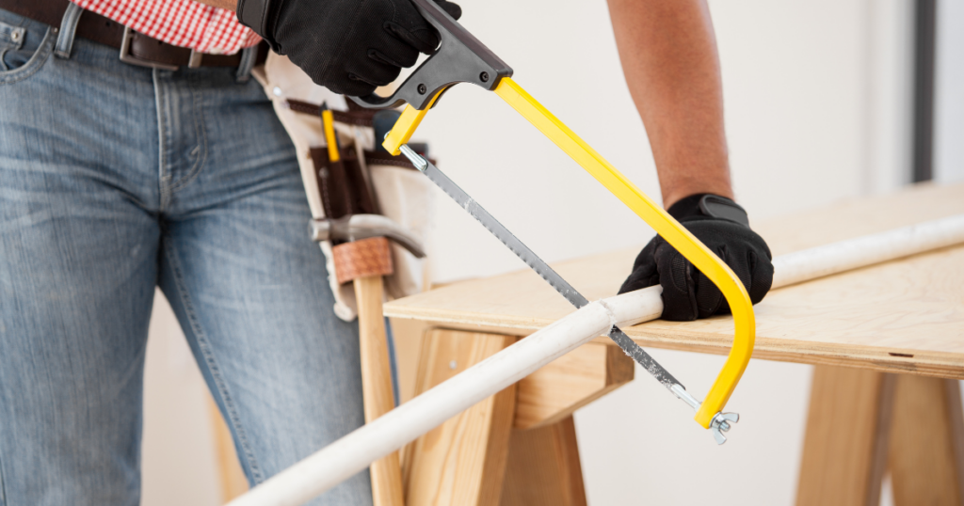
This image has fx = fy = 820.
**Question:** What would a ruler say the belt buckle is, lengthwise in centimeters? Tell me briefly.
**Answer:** Looks like 5.5 cm.

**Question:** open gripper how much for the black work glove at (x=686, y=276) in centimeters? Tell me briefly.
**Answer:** Around 11.5 cm across.

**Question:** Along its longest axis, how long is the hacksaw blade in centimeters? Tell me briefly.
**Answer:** About 30.2 cm.

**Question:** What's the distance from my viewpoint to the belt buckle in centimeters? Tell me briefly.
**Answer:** 75.0 cm from the camera.

